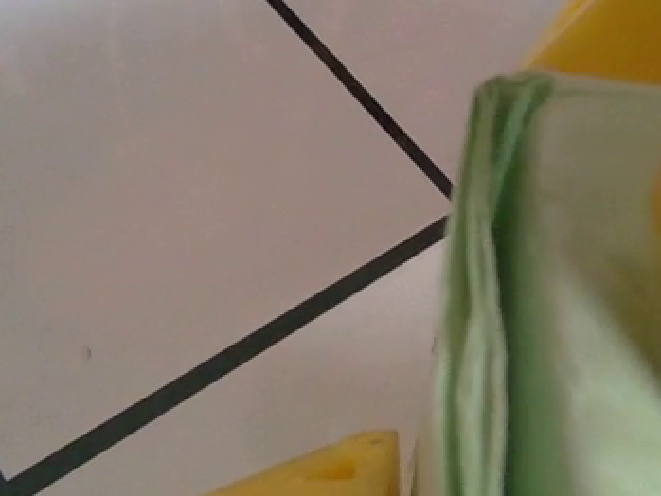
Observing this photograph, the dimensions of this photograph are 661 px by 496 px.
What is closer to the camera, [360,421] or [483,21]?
[360,421]

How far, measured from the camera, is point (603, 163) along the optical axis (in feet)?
0.23

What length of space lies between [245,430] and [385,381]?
26mm

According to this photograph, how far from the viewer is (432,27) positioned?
19.1cm

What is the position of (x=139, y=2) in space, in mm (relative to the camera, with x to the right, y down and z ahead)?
(-44, -56, 174)

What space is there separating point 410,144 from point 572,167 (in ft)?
0.32

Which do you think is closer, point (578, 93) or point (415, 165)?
point (578, 93)

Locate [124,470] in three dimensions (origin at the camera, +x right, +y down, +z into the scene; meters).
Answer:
(-0.031, 0.034, 0.121)

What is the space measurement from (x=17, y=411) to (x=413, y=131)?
97 millimetres

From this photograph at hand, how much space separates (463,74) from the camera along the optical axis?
0.18 metres

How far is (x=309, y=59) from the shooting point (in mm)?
176

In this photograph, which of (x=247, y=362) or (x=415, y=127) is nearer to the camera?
(x=247, y=362)

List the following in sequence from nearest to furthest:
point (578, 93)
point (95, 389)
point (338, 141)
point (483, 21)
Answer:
point (578, 93) < point (95, 389) < point (338, 141) < point (483, 21)

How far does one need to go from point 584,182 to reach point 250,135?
0.330ft

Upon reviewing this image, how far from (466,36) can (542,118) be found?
0.13 metres

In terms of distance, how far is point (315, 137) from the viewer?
16.3 centimetres

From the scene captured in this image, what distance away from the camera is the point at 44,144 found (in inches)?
5.88

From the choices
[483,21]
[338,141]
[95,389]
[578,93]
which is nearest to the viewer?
[578,93]

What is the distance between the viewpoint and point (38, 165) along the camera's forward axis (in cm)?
14.7

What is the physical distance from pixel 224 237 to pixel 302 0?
73 mm

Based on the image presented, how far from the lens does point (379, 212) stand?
0.16 m

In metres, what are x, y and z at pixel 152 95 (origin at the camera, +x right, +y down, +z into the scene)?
(-0.037, -0.032, 0.161)

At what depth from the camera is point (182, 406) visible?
12.8 centimetres
